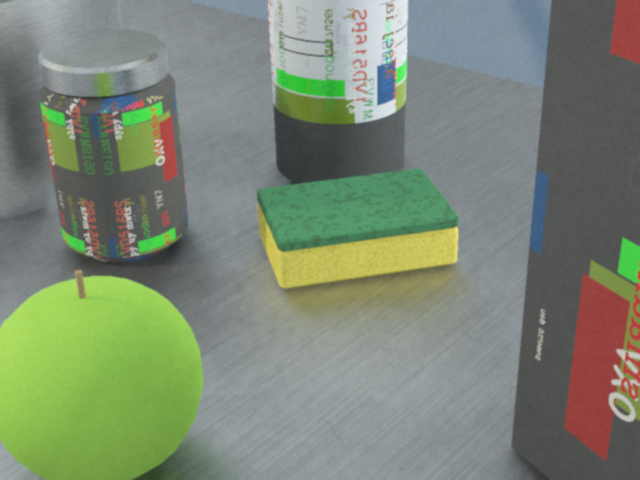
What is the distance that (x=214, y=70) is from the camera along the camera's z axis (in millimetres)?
747

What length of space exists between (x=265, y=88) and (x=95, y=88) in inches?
10.36

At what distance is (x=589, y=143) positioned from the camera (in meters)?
0.301

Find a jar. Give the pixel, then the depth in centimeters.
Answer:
(114,143), 47.2 centimeters

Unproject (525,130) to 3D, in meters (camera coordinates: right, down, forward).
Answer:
(0.129, -0.069, 0.639)

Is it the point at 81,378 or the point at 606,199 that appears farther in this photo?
the point at 81,378

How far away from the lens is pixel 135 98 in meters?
0.470

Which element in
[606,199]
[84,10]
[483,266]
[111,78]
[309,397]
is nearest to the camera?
[606,199]

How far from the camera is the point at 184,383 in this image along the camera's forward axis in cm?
35.0

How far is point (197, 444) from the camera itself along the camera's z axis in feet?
1.274

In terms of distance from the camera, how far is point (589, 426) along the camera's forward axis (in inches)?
13.31

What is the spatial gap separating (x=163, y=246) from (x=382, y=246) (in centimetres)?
11.1

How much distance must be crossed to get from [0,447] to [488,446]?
0.608 ft

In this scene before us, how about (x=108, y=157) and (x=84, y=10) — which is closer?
(x=108, y=157)

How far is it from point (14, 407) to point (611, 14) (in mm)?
222

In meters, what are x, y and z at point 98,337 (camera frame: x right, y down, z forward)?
(-0.073, 0.032, 0.336)

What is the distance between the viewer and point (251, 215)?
549 millimetres

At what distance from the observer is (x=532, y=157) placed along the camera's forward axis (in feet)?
1.984
